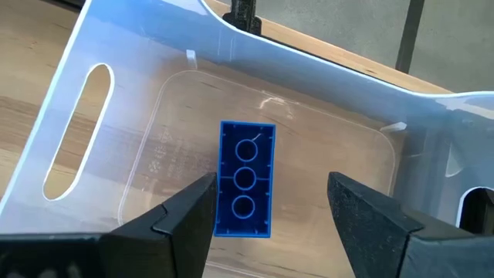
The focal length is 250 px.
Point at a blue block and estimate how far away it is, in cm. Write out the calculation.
Location: (245, 159)
Edges: (242, 236), (247, 123)
Span in pixels = sqrt((247 - 242)^2 + (236 - 123)^2) = 113 px
Real span ≈ 6.3 cm
Depth = focal length * real span / span in pixels = 250 * 6.3 / 113 = 13.9 cm
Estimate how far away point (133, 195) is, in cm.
15.8
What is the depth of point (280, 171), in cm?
17.3
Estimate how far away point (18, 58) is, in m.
0.158
